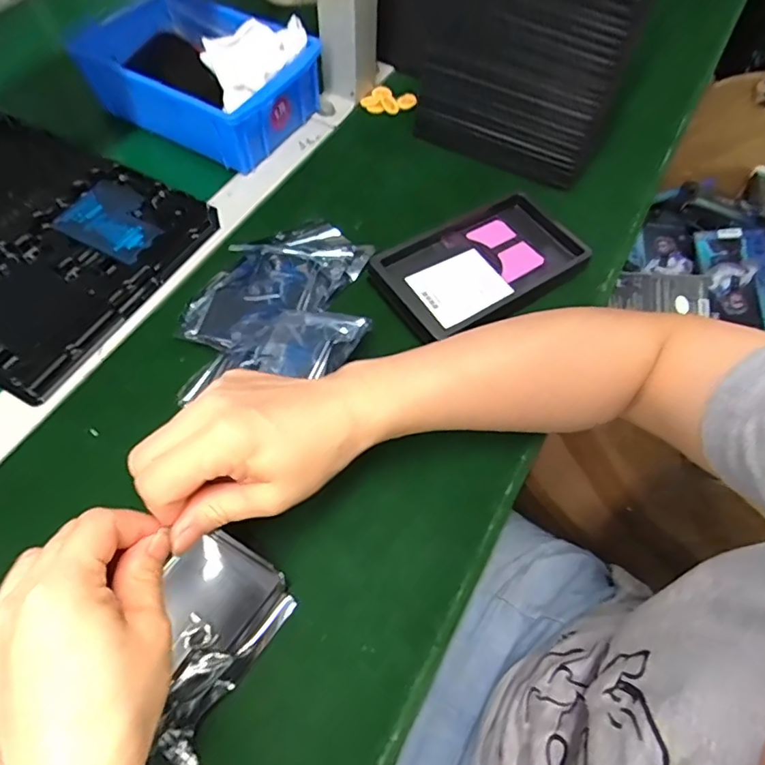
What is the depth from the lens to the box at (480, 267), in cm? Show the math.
Edges: (391, 307), (568, 230)
True size across the view ≈ 15.8 cm
Size in pixels = √((568 - 391)² + (307 - 230)²) = 193 px
Focal length ≈ 530 px
Distance = focal length · true size / size in pixels = 530 · 15.8 / 193 = 43.4 cm
